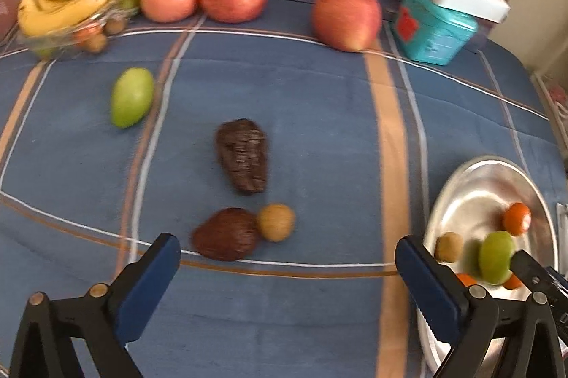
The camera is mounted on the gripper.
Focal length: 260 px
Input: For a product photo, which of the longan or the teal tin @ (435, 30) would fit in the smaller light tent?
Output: the longan
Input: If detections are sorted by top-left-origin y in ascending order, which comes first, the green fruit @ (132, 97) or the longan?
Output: the green fruit
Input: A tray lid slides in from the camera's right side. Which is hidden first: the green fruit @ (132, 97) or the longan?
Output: the longan
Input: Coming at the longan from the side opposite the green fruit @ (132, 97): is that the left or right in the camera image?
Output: right
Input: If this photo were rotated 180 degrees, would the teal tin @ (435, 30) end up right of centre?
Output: no
